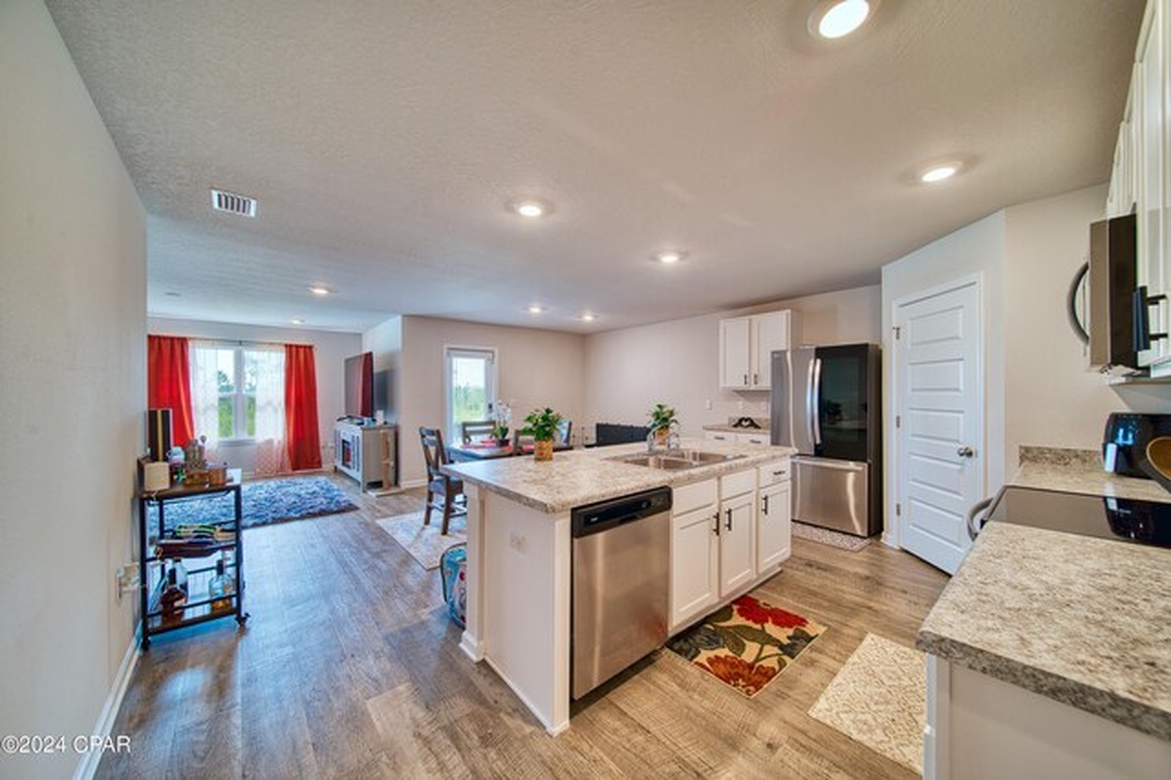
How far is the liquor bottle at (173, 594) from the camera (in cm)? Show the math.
Endpoints: (180, 565), (165, 624)
Physical span ≈ 35.5 cm
Span in pixels = sqrt((180 - 165)^2 + (624 - 565)^2) = 61 px
Focal length ≈ 410 px
Depth = focal length * physical span / span in pixels = 410 * 35.5 / 61 = 238.6 cm
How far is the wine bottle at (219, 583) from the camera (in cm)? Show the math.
Endpoints: (221, 554), (221, 612)
Physical span ≈ 36.1 cm
Span in pixels = 612 - 554 = 58 px
Depth = focal length * physical span / span in pixels = 410 * 36.1 / 58 = 255.2 cm
